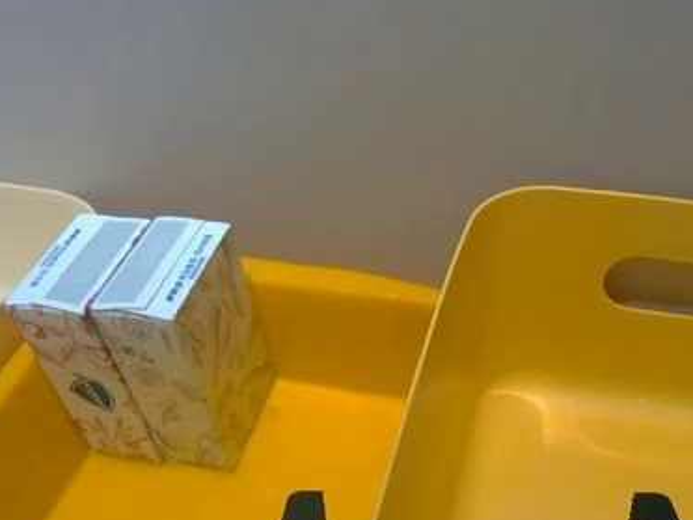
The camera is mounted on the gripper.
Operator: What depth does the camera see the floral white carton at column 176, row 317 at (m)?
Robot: 0.272 m
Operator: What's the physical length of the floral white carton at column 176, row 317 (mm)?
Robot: 110 mm
